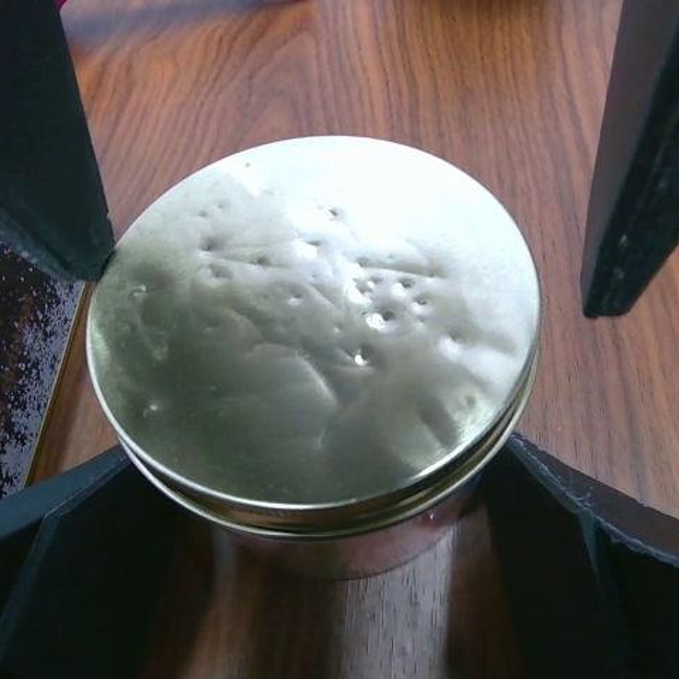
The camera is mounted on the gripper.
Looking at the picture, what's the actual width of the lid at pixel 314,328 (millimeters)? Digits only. 79
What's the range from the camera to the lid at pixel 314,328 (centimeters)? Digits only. 9.4
